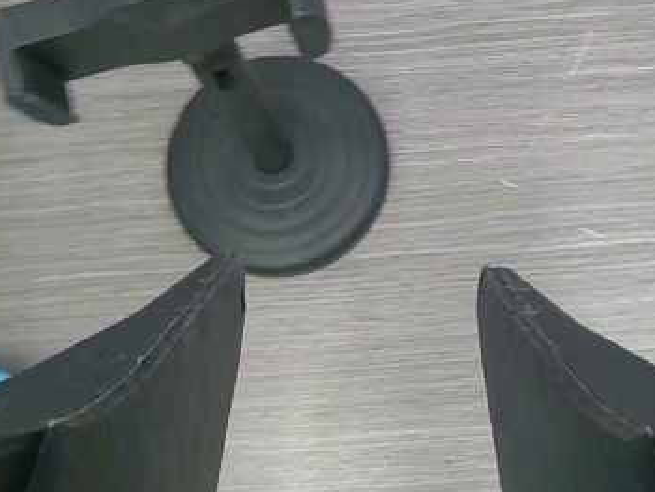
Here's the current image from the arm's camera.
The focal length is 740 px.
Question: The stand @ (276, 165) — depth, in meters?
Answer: 0.346 m.

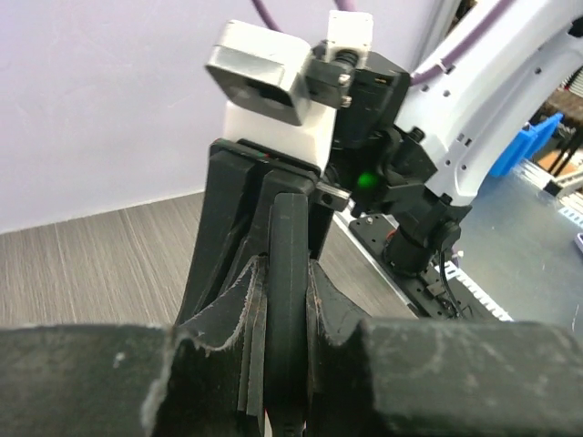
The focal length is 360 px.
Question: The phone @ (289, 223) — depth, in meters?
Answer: 0.123 m.

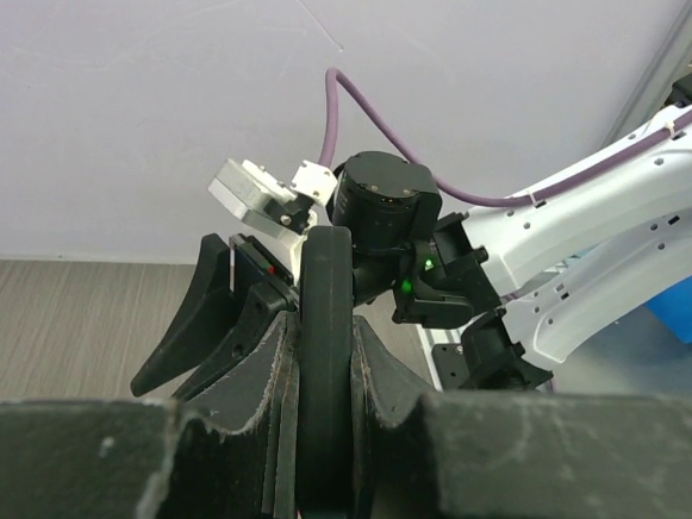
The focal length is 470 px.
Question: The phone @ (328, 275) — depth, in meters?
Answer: 0.121 m.

